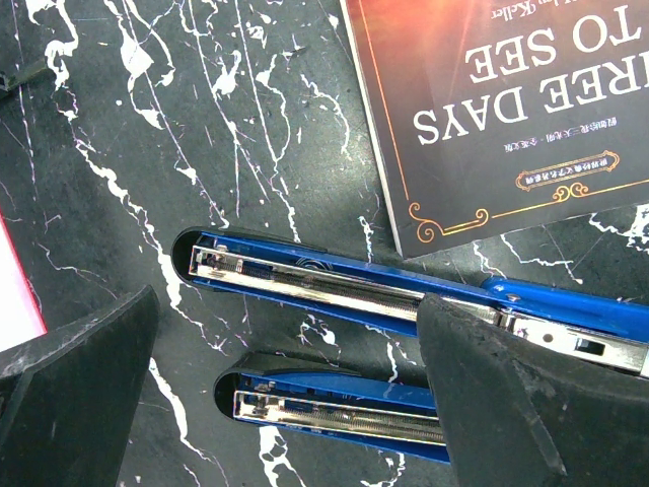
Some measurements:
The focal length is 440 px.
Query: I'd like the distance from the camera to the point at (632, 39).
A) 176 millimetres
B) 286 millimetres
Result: A
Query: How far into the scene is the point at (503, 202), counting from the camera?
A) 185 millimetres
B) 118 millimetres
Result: A
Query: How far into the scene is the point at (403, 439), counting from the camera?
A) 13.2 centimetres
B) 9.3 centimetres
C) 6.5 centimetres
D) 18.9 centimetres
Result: D
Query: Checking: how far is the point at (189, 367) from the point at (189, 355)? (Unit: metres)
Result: 0.007 metres
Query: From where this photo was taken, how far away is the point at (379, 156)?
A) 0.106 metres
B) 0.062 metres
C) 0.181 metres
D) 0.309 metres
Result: C
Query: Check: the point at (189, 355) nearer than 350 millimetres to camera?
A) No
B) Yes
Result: B
